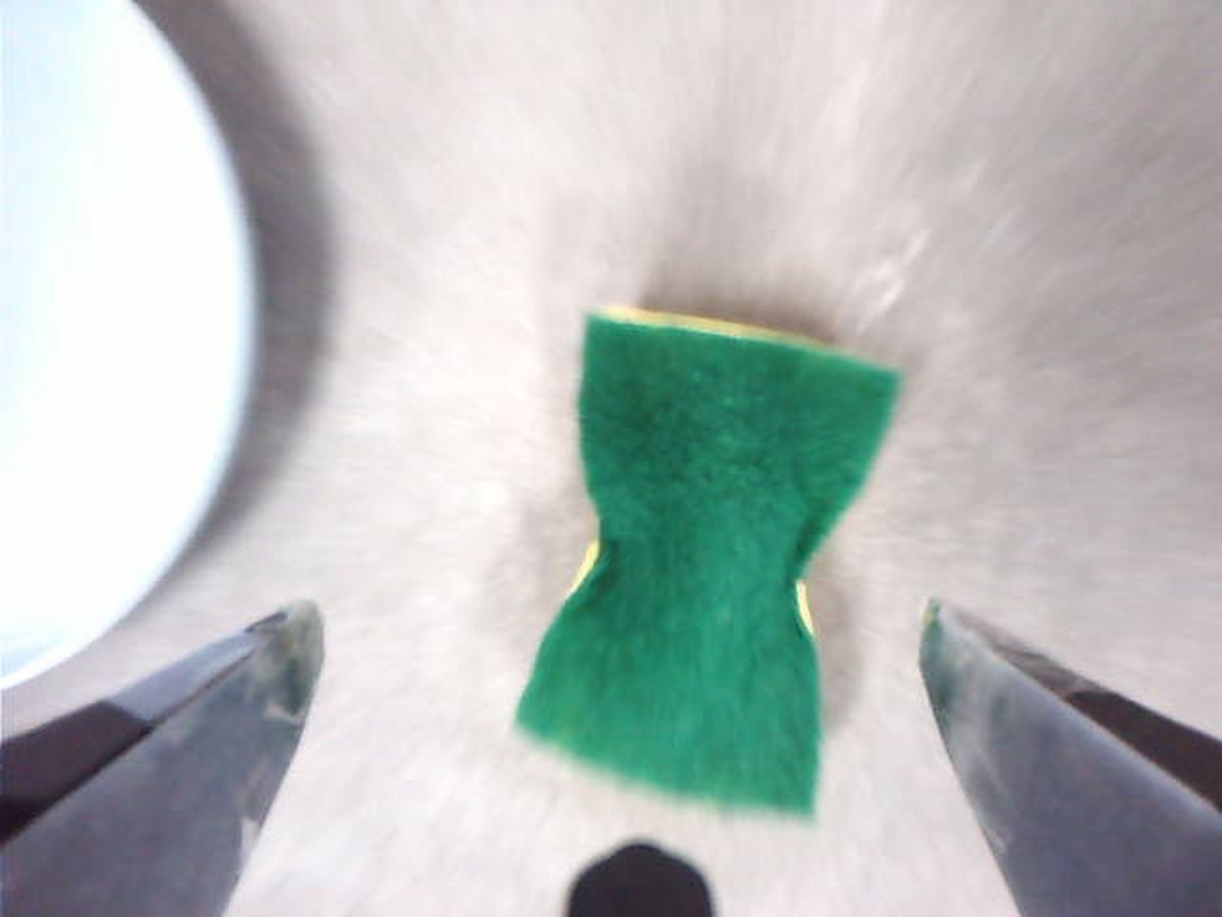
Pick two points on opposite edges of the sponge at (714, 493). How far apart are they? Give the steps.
True size: about 9.5 cm
Endpoints: (655, 786), (748, 330)
Size in the image = sqrt((748 - 655)^2 + (786 - 330)^2) = 465 px
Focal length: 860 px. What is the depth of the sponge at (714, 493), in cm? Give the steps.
Depth = focal length * true size / size in the image = 860 * 9.5 / 465 = 17.6 cm
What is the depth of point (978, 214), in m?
0.201
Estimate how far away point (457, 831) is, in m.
0.055
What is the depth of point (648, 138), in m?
0.208
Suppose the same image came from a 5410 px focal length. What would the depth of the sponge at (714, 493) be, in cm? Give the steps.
Depth = focal length * true size / size in the image = 5410 * 9.5 / 465 = 110.5 cm
